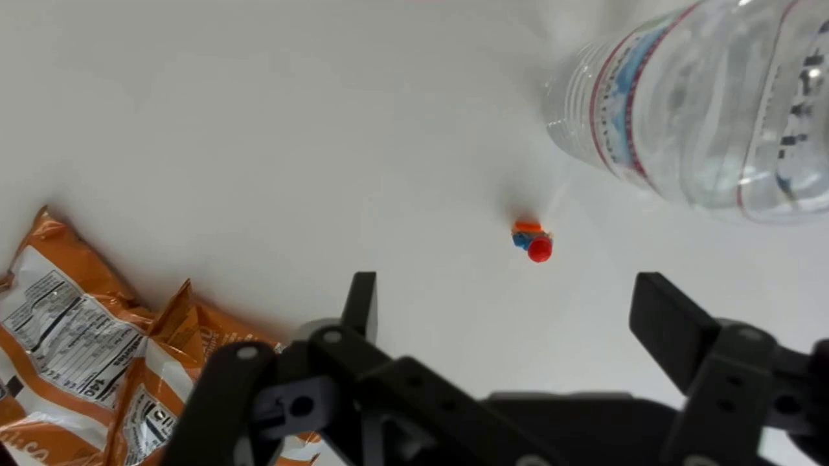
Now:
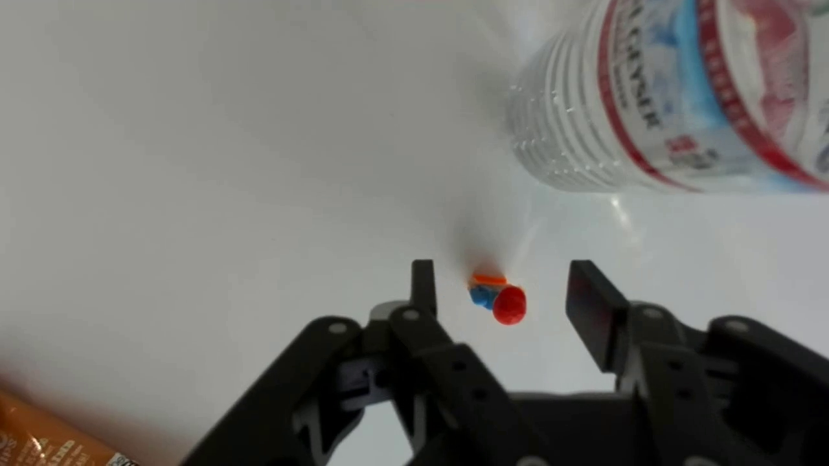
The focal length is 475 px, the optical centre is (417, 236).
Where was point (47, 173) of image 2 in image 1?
[215, 157]
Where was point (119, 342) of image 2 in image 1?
[270, 270]
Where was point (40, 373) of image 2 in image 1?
[222, 291]
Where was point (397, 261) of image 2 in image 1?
[459, 213]
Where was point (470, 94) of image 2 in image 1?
[514, 86]
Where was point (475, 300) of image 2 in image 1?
[516, 243]
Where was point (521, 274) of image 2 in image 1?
[552, 223]
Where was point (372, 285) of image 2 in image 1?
[441, 230]
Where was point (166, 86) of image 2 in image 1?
[290, 92]
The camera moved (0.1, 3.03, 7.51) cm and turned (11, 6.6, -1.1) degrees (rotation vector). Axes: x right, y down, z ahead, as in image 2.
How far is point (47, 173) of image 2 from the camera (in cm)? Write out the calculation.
Same point in image 1: (215, 157)
Lens distortion: small
Without the rotation = (215, 157) rotated by (-11, -6.6, 1.1) degrees = (151, 243)
Shift in x = 151 - 47 = 104 px
Pixels from centre = 151 - 417 = -266 px
Depth = (focal length * move right - pixels from centre * move ahead) / shift = (475 * 0.1 - (-266) * 7.51) / 104 = (47.5 - (-1997.66)) / 104 = 2045.16 / 104 = 19.7 cm
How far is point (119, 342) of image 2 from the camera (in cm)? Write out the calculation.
Same point in image 1: (270, 270)
Lens distortion: small
Without the rotation = (270, 270) rotated by (-11, -6.6, 1.1) degrees = (200, 364)
Shift in x = 200 - 119 = 81 px
Pixels from centre = 200 - 417 = -217 px
Depth = (focal length * move right - pixels from centre * move ahead) / shift = (475 * 0.1 - (-217) * 7.51) / 81 = (47.5 - (-1629.67)) / 81 = 1677.17 / 81 = 20.7 cm
